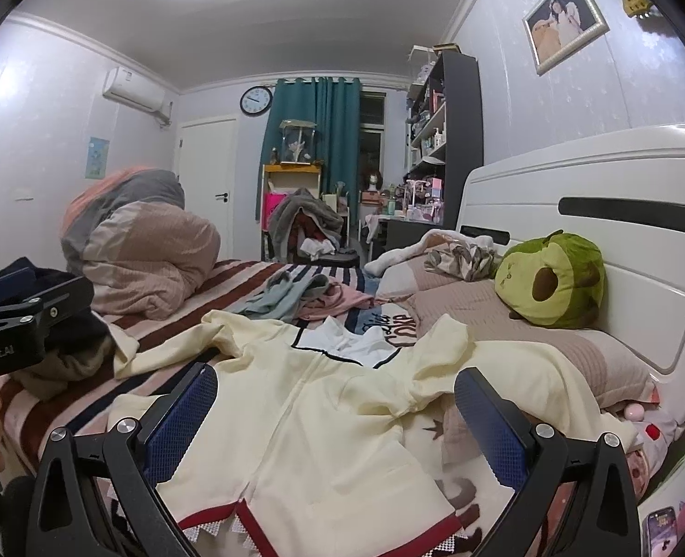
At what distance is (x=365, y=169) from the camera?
316.3cm

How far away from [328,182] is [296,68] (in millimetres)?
1579

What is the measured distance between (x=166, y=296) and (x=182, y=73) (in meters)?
3.52

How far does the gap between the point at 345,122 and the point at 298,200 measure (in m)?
1.47

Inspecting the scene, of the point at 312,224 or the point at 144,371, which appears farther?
the point at 312,224

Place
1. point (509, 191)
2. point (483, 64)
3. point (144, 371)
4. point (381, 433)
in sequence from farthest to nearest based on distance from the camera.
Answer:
point (483, 64)
point (509, 191)
point (144, 371)
point (381, 433)

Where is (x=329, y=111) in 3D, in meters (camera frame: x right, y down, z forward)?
(-0.135, -1.931, 2.883)

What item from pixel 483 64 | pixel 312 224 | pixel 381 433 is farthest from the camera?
pixel 312 224

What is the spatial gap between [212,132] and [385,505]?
3954 millimetres

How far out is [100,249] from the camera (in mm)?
633

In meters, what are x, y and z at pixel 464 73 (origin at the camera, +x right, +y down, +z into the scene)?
(0.822, -1.367, 1.397)

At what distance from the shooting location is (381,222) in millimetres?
2001

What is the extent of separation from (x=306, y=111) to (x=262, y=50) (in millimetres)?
935

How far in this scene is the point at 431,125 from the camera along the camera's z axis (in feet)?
6.20

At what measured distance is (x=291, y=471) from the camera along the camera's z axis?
268 millimetres

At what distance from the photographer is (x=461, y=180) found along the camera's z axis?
1.56m

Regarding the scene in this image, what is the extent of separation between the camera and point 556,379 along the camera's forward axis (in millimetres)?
311

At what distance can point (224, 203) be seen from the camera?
324.3 cm

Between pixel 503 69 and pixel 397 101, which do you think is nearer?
pixel 503 69

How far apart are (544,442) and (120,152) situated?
11.456 ft

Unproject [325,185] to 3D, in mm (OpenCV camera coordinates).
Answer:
(-187, -1048, 3067)

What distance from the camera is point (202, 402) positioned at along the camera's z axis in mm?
90

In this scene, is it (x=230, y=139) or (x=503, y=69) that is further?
(x=230, y=139)
